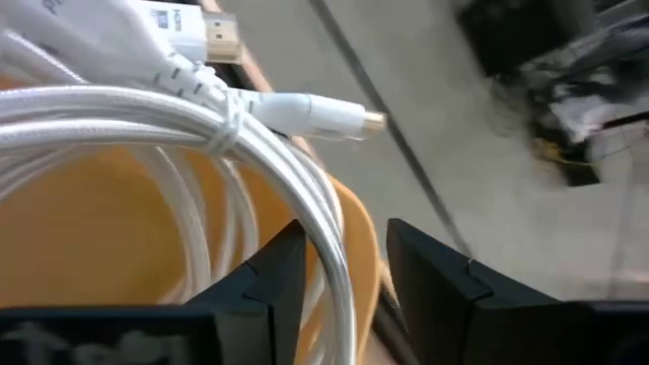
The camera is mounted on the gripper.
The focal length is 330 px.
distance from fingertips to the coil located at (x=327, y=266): 1.6 cm
